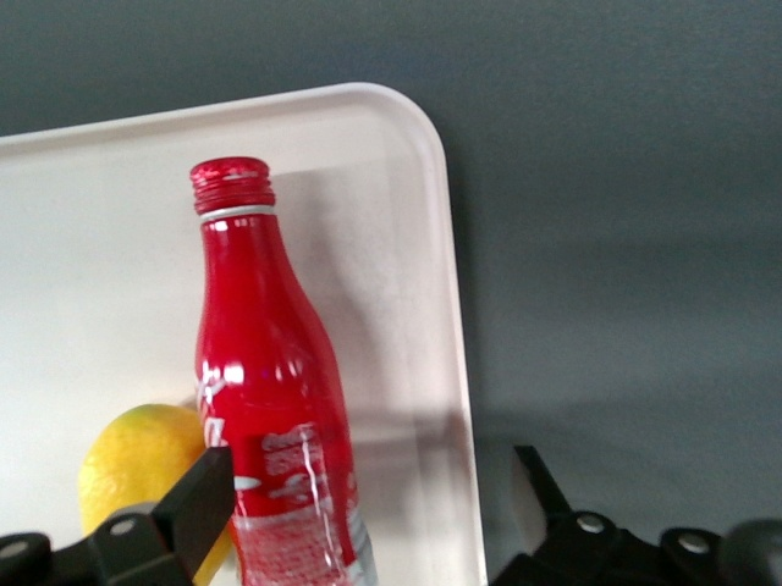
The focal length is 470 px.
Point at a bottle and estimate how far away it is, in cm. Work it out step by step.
Position in the image: (266, 375)
Endpoints: (196, 390), (336, 364)
Span in the image = sqrt((336 - 196)^2 + (390 - 364)^2) = 142 px
True span: about 5.0 cm
Depth = focal length * true span / span in the image = 470 * 5.0 / 142 = 16.5 cm
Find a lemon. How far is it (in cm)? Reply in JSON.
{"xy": [144, 451], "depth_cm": 17.5}
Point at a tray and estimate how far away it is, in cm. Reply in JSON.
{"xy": [61, 267], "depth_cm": 21.5}
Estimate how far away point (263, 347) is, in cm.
15.9
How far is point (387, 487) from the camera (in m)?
0.206
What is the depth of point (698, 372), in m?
0.192
